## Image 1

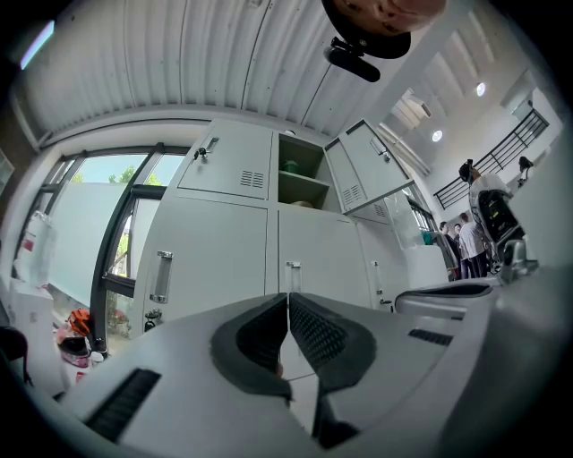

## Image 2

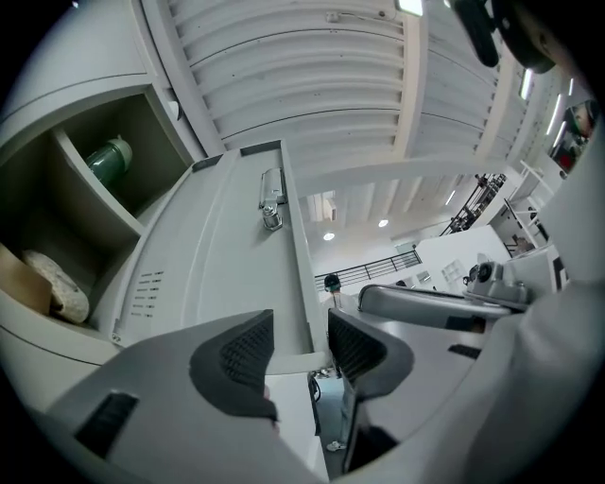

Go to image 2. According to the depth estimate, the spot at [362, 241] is 242.7 inches from the camera.
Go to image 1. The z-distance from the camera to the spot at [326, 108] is 46.9 inches.
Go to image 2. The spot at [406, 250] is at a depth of 231.9 inches.
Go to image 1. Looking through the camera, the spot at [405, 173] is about 12.7 inches away.
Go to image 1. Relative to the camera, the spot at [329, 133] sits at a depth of 58.4 inches.
